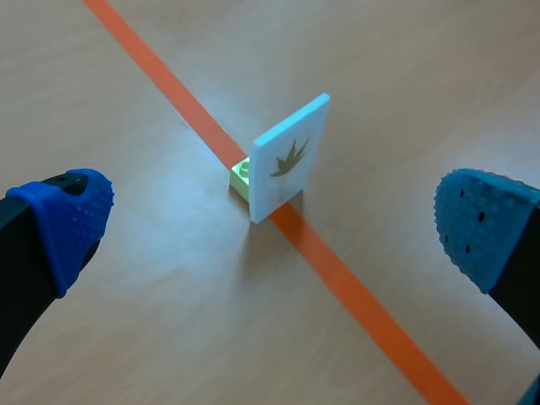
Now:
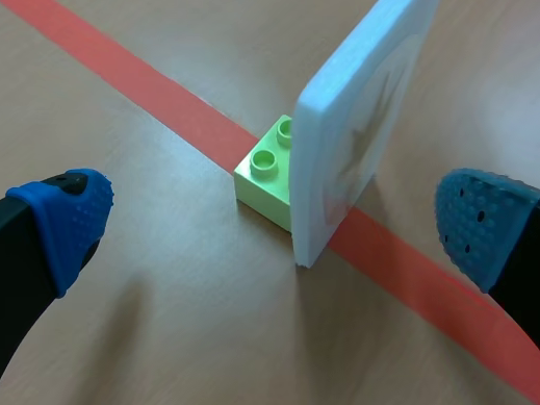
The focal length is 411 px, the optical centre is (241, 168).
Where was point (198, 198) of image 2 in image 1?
[209, 179]
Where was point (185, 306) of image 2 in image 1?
[192, 227]
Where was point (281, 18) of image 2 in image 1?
[279, 93]
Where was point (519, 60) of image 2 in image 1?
[405, 148]
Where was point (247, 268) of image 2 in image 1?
[226, 217]
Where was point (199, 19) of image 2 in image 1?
[232, 83]
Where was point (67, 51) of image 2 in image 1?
[155, 85]
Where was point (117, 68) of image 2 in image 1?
[181, 101]
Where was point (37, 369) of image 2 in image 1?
[117, 238]
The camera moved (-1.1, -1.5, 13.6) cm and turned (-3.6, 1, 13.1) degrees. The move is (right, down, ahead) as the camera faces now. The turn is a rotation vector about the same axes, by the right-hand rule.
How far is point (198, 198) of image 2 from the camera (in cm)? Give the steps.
Match in image 1: (209, 179)
Lens distortion: small
Corrected for the turn = (209, 179) rotated by (3.6, -1, -13.1) degrees = (202, 161)
Shift in y = 161 - 198 = -37 px
Pixels from centre = 161 - 168 = -7 px
Depth = (focal length × move down - pixels from centre × move ahead) / shift = (411 × (-1.5) - (-7) × 13.6) / (-37) = (-616.5 - (-95.2)) / (-37) = -521.3 / (-37) = 14.1 cm
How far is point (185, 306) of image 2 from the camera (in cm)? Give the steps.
Match in image 1: (192, 227)
Lens distortion: small
Corrected for the turn = (192, 227) rotated by (3.6, -1, -13.1) degrees = (197, 211)
Shift in y = 211 - 306 = -95 px
Pixels from centre = 211 - 168 = 43 px
Depth = (focal length × move down - pixels from centre × move ahead) / shift = (411 × (-1.5) - 43 × 13.6) / (-95) = (-616.5 - 584.8) / (-95) = -1201.3 / (-95) = 12.6 cm
